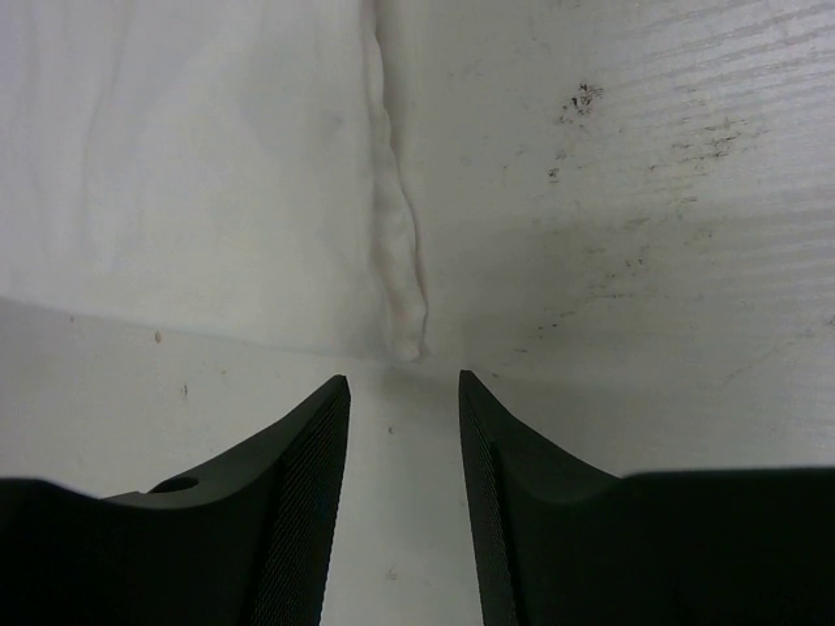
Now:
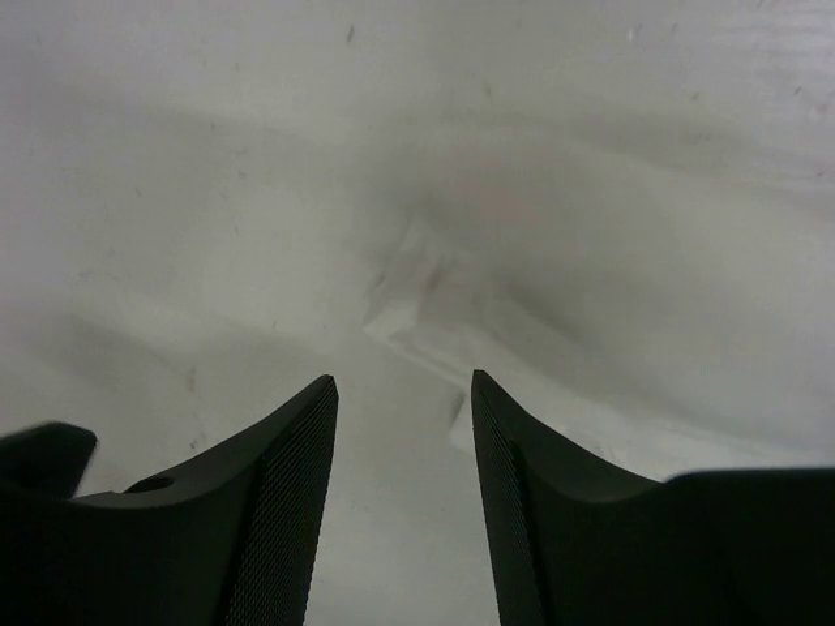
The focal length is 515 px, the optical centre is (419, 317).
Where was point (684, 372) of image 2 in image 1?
[126, 264]
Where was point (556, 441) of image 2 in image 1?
on the gripper
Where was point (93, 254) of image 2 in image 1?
out of view
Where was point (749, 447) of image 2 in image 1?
[169, 308]
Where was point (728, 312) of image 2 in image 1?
[124, 211]
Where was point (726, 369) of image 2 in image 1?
[139, 253]
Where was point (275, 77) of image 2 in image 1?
out of view
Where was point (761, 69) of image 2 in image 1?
[74, 54]
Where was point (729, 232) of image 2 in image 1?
[103, 157]
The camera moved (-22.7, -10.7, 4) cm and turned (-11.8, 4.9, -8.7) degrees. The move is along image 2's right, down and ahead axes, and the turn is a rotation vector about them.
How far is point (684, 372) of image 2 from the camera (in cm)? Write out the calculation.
Same point in image 1: (126, 264)
Lens distortion: small
Corrected for the turn = (126, 264) rotated by (11.8, -4.9, 8.7) degrees = (68, 93)
Disparity in x = 68 − 684 = -616 px
Pixels from centre = 68 − 419 = -351 px
Depth = (focal length × move right − pixels from centre × move ahead) ÷ disparity = (515 × (-22.7) − (-351) × 4) ÷ (-616) = (-11690.5 − (-1404)) ÷ (-616) = -10286.5 ÷ (-616) = 16.7 cm
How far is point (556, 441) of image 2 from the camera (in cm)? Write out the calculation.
Same point in image 1: it moves with the camera, so can't triangulate
Estimated depth ≈ 9.4 cm
